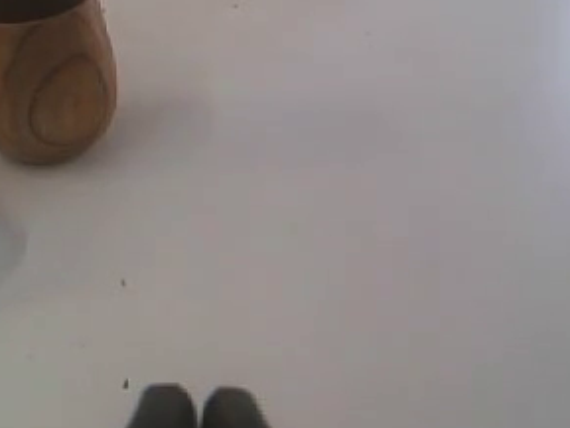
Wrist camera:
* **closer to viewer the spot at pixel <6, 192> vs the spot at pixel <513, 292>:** The spot at pixel <513, 292>.
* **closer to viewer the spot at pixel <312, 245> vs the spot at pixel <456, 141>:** The spot at pixel <312, 245>.
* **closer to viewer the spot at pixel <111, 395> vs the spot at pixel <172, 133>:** The spot at pixel <111, 395>.
